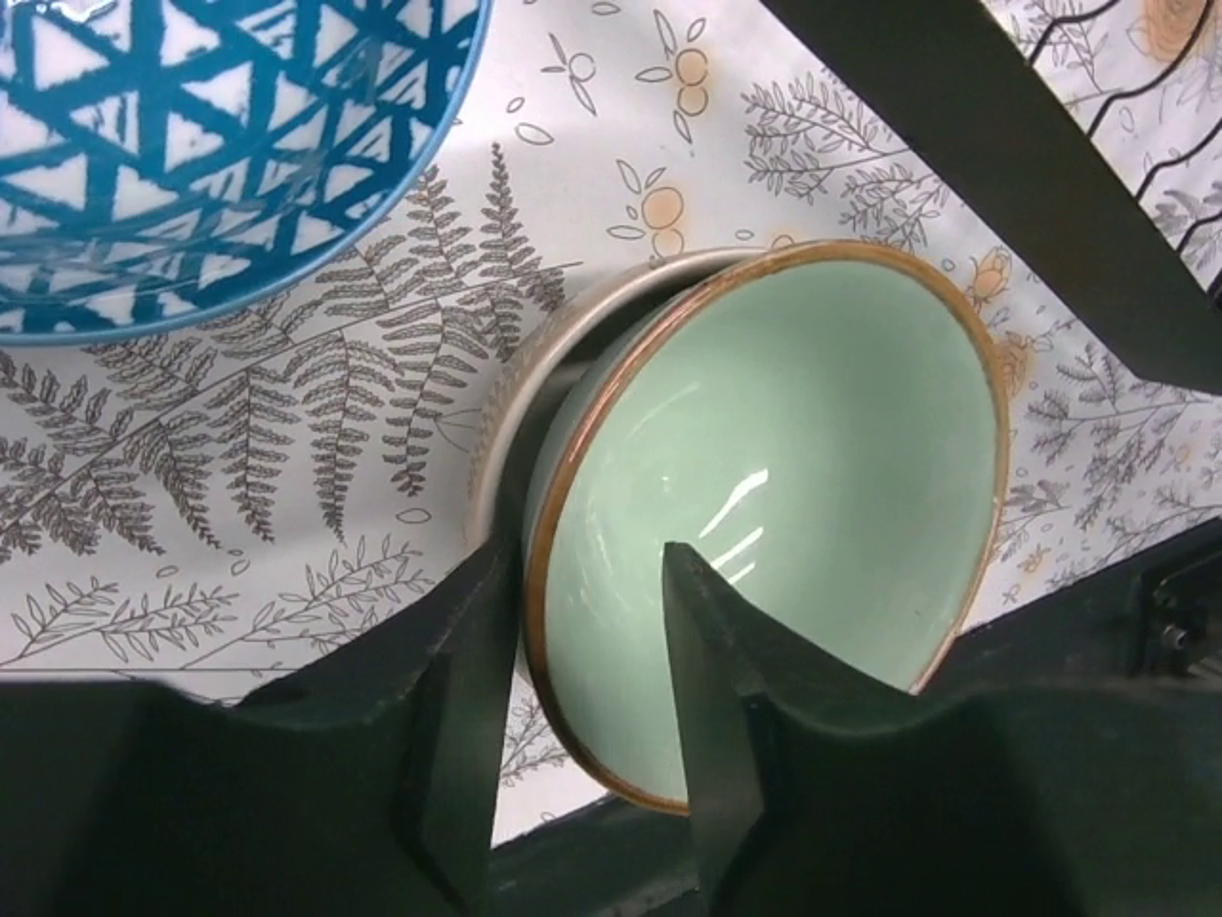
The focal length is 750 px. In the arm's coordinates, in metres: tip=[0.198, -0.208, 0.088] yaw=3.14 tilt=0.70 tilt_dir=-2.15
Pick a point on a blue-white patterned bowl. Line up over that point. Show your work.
Blue-white patterned bowl: at (197, 148)
Going straight down, the gripper lands at: (564, 532)
Error right in the picture ~ -0.060 m
Error up in the picture ~ 0.075 m
Picture right, in the arm's axes = (cos(yaw), sin(yaw)) = (cos(3.14), sin(3.14)) = (-1.000, 0.002)
Picture up, in the arm's axes = (-sin(yaw), cos(yaw)) = (-0.002, -1.000)
Move = error right * picture right + error up * picture up = -0.060 * (-1.000, 0.002) + 0.075 * (-0.002, -1.000) = (0.060, -0.075) m
Goal = tip + move = (0.198, -0.208) + (0.060, -0.075) = (0.258, -0.283) m
Length of the move = sqrt(0.060**2 + (-0.075)**2) = 0.096 m
Lined up already (within 0.02 m)? 0.096 >= 0.02, so no
